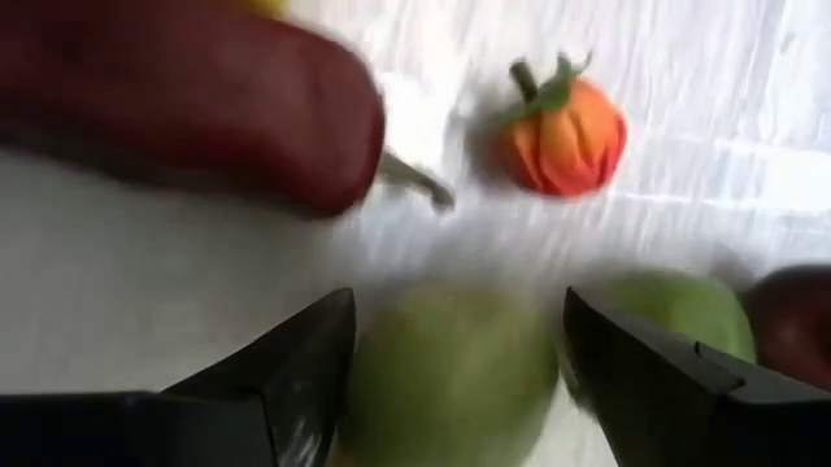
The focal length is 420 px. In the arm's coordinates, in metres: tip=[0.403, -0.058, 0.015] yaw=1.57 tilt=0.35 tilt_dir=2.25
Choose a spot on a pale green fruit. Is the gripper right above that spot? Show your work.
Pale green fruit: at (448, 370)
Spot straight below the gripper: (457, 306)
Offset right in the picture ≈ -0.010 m
Offset up in the picture ≈ -0.007 m
Picture right, in the arm's axes = (cos(yaw), sin(yaw)) = (cos(1.57), sin(1.57)) = (0.001, 1.000)
Picture up, in the arm's axes = (-sin(yaw), cos(yaw)) = (-1.000, 0.001)
Move = offset right × picture right + offset up × picture up = -0.010 × (0.001, 1.000) + (-0.007) × (-1.000, 0.001) = (0.007, -0.010) m
Goal = tip + move = (0.403, -0.058) + (0.007, -0.010) = (0.410, -0.068) m
Distance to move = √(0.007² + (-0.010)²) = 0.012 m
Lined up (within 0.02 m)? 0.012 < 0.02, so yes
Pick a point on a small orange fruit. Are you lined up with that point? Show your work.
Small orange fruit: at (568, 134)
Spot straight below the gripper: (457, 306)
Offset right in the picture ≈ 0.023 m
Offset up in the picture ≈ 0.043 m
Picture right, in the arm's axes = (cos(yaw), sin(yaw)) = (cos(1.57), sin(1.57)) = (0.001, 1.000)
Picture up, in the arm's axes = (-sin(yaw), cos(yaw)) = (-1.000, 0.001)
Move = offset right × picture right + offset up × picture up = 0.023 × (0.001, 1.000) + 0.043 × (-1.000, 0.001) = (-0.043, 0.023) m
Goal = tip + move = (0.403, -0.058) + (-0.043, 0.023) = (0.360, -0.035) m
Distance to move = √((-0.043)² + 0.023²) = 0.049 m
Lined up (within 0.02 m)? 0.049 ≥ 0.02, so no
